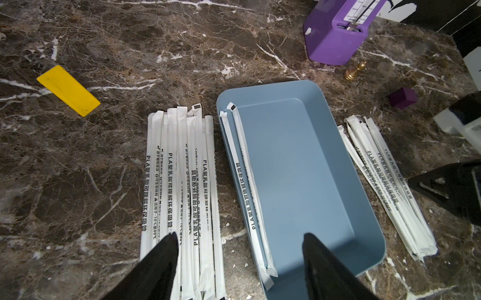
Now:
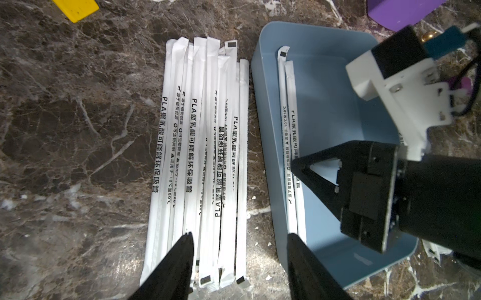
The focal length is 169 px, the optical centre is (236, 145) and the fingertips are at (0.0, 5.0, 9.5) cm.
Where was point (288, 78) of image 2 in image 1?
[237, 123]
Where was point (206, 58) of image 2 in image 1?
[177, 122]
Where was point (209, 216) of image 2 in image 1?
[188, 245]
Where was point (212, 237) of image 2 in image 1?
[193, 264]
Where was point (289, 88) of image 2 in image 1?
[239, 130]
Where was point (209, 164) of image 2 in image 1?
[185, 201]
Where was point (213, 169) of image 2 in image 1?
[188, 205]
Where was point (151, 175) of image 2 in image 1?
[141, 218]
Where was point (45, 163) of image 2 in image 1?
[63, 220]
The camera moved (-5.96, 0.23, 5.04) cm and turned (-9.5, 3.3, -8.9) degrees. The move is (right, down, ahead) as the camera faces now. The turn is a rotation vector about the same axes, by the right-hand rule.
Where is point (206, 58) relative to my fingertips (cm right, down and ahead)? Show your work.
Match in image 1: (177, 122)
Lens distortion: small
With the camera's turn undone = (177, 122) rotated by (9.5, -3.3, 8.9) degrees = (170, 81)
Disparity in x = 170 - 206 = -36 px
Pixels from centre = 170 - 236 = -66 px
Depth = (focal length * move right - pixels from centre * move ahead) / disparity = (169 * (-5.96) - (-66) * 5.04) / (-36) = (-1007.24 - (-332.64)) / (-36) = -674.6 / (-36) = 18.7 cm
Right of the camera ~ -3.3 cm
Down from the camera ~ -9.1 cm
Offset = (right, down, depth) - fingertips = (-3.3, -9.1, 18.7) - (0.0, 5.0, 9.5) = (-3.3, -14.1, 9.2) cm
Would the fingertips close on that exact spot? no
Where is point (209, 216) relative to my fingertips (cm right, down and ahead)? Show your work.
Match in image 1: (188, 245)
Lens distortion: small
With the camera's turn undone = (188, 245) rotated by (9.5, -3.3, 8.9) degrees = (169, 203)
Disparity in x = 169 - 209 = -40 px
Pixels from centre = 169 - 236 = -67 px
Depth = (focal length * move right - pixels from centre * move ahead) / disparity = (169 * (-5.96) - (-67) * 5.04) / (-40) = (-1007.24 - (-337.68)) / (-40) = -669.56 / (-40) = 16.7 cm
Right of the camera ~ -2.7 cm
Down from the camera ~ 6.6 cm
Offset = (right, down, depth) - fingertips = (-2.7, 6.6, 16.7) - (0.0, 5.0, 9.5) = (-2.7, 1.6, 7.2) cm
Would the fingertips close on that exact spot? no
